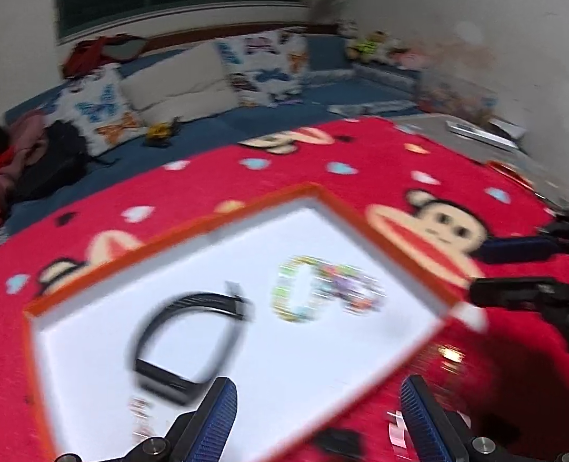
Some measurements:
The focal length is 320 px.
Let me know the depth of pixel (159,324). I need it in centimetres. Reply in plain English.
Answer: The camera is separated from pixel (159,324) by 21.7 centimetres.
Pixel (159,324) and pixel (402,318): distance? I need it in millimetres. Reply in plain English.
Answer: The distance from pixel (159,324) to pixel (402,318) is 189 millimetres.
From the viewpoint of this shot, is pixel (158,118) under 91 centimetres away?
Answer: no
